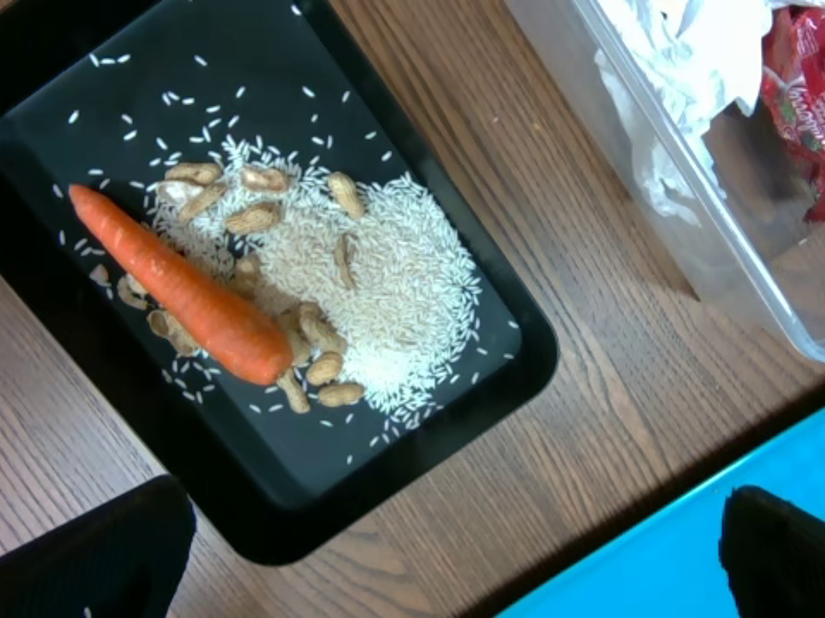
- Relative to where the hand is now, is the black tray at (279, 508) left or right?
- My answer: left.
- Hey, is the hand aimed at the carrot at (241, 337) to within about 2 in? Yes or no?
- No
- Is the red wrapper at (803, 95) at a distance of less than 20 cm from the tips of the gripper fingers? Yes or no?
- No
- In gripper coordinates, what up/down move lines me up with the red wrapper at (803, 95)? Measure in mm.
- The gripper should go 50 mm up.
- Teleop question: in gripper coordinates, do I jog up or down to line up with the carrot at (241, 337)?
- Move the gripper down.
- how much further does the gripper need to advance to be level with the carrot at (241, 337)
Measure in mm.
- The carrot at (241, 337) is 159 mm ahead.
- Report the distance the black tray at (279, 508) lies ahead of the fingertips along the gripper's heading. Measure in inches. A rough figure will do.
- Roughly 6 in ahead of the tips.
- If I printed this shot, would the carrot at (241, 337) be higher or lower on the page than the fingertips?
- In the shot, the carrot at (241, 337) appears higher than the fingertips.
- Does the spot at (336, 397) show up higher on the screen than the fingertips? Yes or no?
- Yes.
